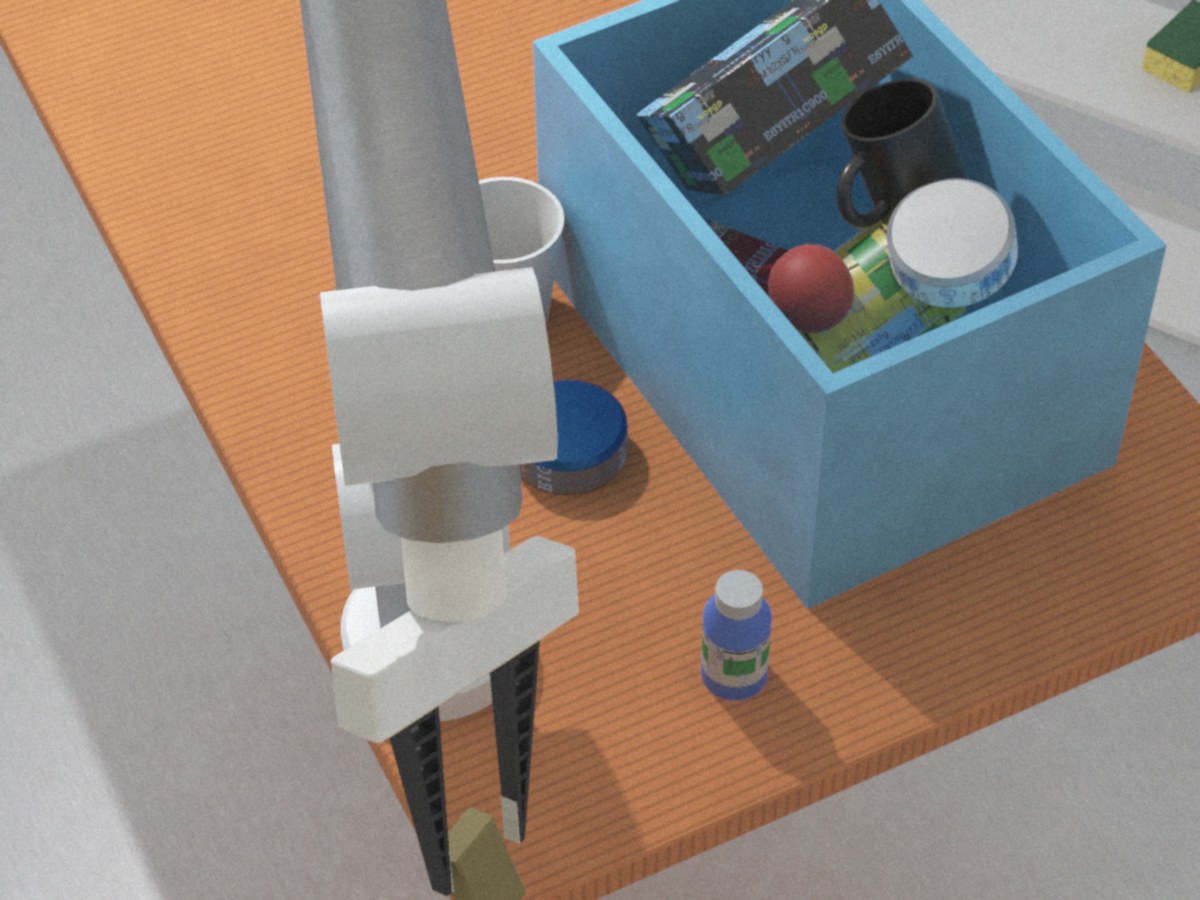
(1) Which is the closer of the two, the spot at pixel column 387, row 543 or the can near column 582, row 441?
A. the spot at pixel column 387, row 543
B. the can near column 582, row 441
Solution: A
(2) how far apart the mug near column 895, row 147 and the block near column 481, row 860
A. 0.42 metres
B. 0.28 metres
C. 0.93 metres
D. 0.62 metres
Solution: D
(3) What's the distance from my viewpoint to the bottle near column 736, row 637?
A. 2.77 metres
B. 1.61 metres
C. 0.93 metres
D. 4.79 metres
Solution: B
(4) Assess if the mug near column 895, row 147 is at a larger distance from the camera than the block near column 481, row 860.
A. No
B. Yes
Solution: B
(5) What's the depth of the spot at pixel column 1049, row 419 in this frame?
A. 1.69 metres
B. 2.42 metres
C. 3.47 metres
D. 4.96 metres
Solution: A
